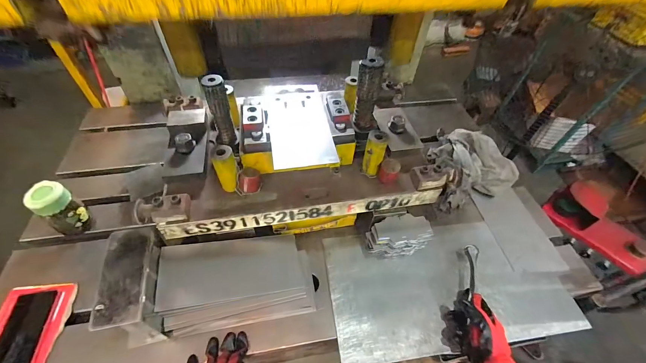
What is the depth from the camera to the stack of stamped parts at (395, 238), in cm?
63.6
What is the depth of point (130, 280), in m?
0.477
